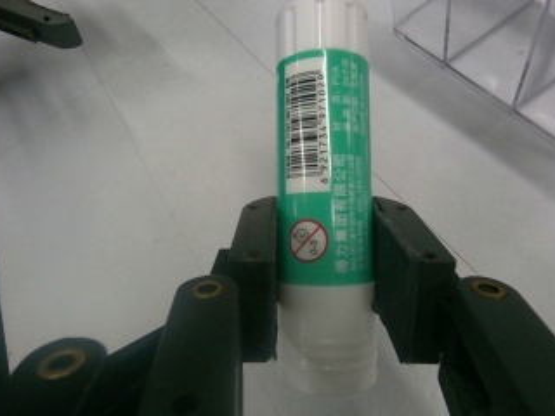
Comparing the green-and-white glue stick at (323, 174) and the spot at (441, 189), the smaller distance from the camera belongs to the green-and-white glue stick at (323, 174).
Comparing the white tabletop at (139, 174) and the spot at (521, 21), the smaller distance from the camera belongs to the spot at (521, 21).
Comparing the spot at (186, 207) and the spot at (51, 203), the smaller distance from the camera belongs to the spot at (186, 207).
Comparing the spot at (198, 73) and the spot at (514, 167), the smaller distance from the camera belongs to the spot at (514, 167).
